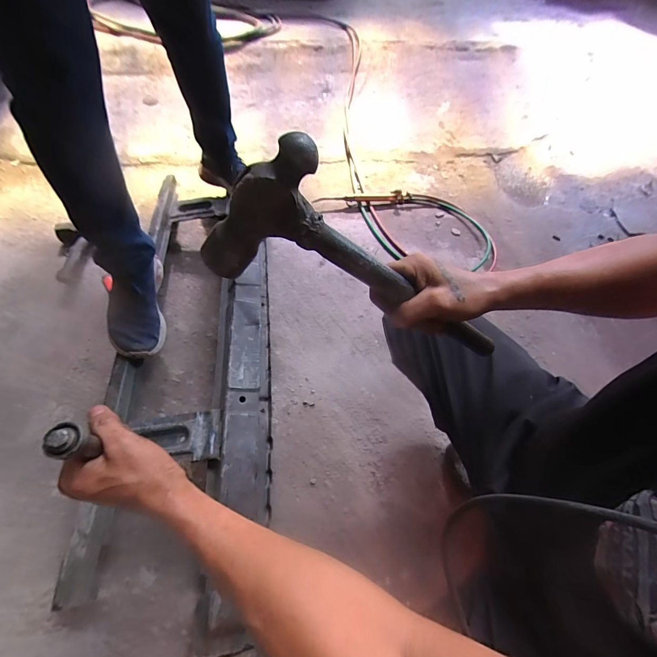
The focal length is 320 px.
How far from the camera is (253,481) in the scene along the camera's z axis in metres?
0.61

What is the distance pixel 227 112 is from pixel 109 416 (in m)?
0.83

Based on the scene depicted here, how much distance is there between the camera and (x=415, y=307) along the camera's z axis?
12.45 inches

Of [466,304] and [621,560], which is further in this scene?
[466,304]

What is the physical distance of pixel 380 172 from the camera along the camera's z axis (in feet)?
4.19

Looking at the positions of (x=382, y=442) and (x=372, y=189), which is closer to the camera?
(x=382, y=442)

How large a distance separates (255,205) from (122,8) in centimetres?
244.1

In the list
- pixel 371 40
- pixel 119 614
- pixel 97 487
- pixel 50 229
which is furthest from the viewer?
pixel 371 40

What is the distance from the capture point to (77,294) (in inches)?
35.86

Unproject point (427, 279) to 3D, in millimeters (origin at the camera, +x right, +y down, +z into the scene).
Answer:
(101, -49, 325)

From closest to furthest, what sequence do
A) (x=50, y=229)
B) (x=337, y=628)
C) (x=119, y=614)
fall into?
(x=337, y=628) < (x=119, y=614) < (x=50, y=229)

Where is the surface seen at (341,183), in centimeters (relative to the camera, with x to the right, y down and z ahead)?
(5.5, -57.9, 129.2)

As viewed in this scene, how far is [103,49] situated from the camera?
4.431 feet

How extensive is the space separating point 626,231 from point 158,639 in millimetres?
1750

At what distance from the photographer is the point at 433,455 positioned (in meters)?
0.73

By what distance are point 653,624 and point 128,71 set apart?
1.97 meters

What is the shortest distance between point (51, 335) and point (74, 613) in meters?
0.64

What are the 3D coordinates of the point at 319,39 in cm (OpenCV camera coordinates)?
(-4.1, -134.5, 150.3)

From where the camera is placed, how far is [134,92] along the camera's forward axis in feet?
4.31

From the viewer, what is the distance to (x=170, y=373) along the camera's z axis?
80.4cm

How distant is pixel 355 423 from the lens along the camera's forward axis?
2.496 ft

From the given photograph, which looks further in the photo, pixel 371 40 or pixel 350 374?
pixel 371 40

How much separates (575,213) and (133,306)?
1506mm
